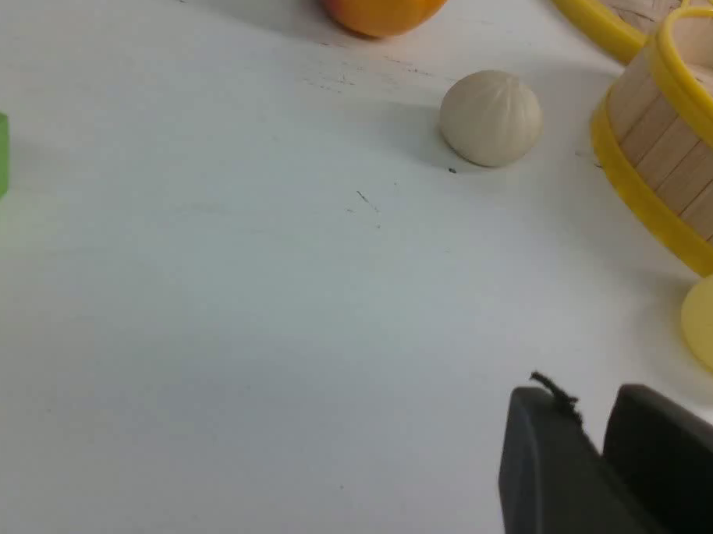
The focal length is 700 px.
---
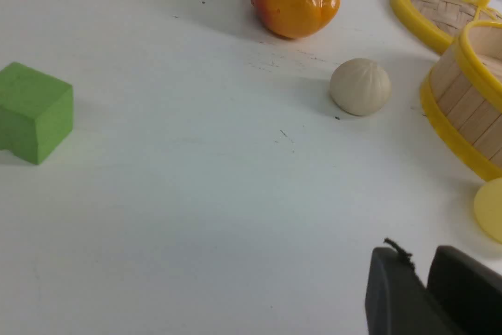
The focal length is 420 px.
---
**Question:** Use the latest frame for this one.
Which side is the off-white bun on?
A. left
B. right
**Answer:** B

